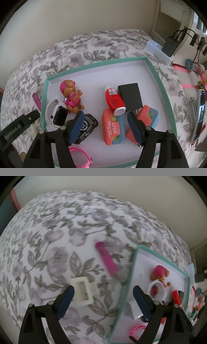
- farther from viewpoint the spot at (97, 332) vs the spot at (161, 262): the spot at (161, 262)
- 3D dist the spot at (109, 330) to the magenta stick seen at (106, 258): 16.3cm
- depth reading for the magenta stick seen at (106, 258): 17.1cm
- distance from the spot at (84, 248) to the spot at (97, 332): 19.7cm
